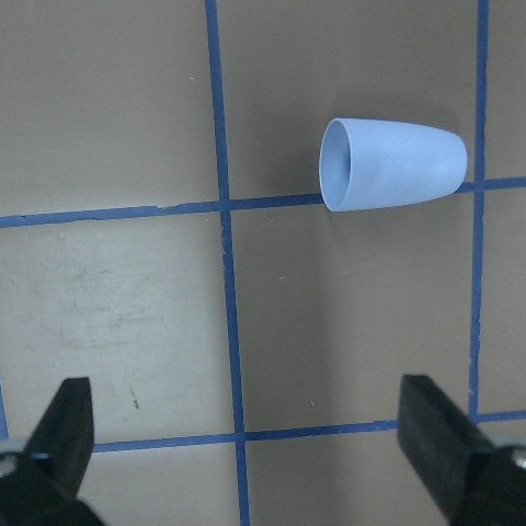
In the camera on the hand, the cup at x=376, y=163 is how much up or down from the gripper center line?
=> Looks like 6.3cm up.
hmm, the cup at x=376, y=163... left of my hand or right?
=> Should be right.
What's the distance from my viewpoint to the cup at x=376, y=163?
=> It's roughly 40.3cm from the lens.
